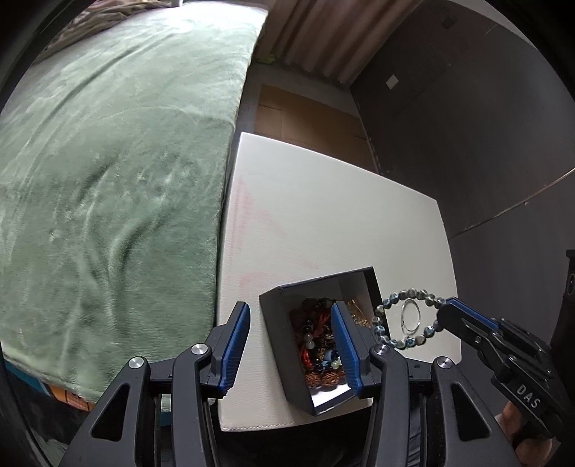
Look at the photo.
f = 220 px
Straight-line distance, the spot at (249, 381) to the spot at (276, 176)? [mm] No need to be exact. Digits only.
239
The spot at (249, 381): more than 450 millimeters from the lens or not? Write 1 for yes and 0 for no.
0
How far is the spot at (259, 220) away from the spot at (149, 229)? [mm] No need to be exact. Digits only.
122
